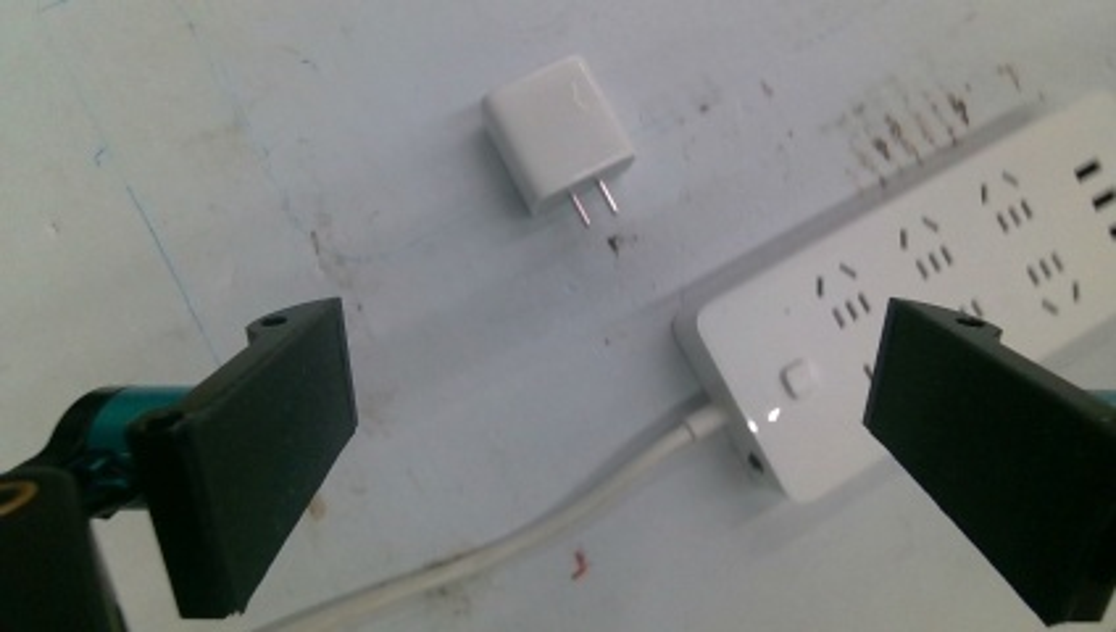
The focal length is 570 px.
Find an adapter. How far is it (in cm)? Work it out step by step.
Position in the image: (556, 135)
Edge pixels: (523, 77), (589, 191)
Size in pixels = sqrt((589 - 523)**2 + (191 - 77)**2) = 132 px
Physical size ~ 5.2 cm
Distance from the camera = focal length * physical size / size in pixels = 570 * 5.2 / 132 = 22.5 cm
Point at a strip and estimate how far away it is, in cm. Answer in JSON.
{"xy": [922, 288], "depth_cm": 23.0}
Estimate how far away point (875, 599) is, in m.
0.245
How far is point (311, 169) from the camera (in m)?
0.240
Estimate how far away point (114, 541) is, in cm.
22.0
